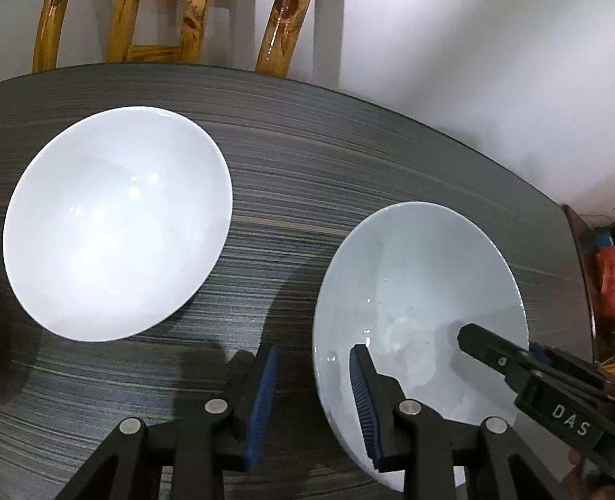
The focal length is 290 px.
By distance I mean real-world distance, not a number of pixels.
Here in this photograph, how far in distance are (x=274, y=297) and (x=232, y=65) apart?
43.4 cm

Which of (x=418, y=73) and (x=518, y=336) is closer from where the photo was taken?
(x=518, y=336)

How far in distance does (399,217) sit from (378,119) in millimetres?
161

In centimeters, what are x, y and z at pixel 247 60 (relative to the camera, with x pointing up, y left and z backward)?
(31.5, 10.0, -40.2)

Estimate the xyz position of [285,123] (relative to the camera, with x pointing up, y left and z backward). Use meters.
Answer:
(0.101, 0.018, -0.215)

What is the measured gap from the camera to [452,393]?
15.6 cm

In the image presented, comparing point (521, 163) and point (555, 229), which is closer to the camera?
point (555, 229)

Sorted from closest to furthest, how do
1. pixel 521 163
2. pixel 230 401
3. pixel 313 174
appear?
1. pixel 230 401
2. pixel 313 174
3. pixel 521 163

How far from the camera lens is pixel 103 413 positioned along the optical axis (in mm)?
106

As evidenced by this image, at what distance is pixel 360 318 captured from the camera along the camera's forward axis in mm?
155

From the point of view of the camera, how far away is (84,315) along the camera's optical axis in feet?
0.291

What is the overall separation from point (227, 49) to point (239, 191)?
36.4 centimetres

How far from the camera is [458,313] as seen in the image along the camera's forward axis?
172mm

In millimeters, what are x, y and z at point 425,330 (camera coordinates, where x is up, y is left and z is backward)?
(-51, -76, -172)

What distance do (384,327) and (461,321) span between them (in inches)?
2.27

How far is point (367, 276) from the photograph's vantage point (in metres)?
0.155

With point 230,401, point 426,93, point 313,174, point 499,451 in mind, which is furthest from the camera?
point 426,93

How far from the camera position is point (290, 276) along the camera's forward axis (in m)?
0.171

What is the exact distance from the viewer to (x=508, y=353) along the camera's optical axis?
0.124m

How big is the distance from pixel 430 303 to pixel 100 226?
20.2 centimetres

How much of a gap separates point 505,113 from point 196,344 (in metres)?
0.623

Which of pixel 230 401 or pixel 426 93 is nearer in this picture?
pixel 230 401

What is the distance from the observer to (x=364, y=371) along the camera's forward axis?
0.093 metres
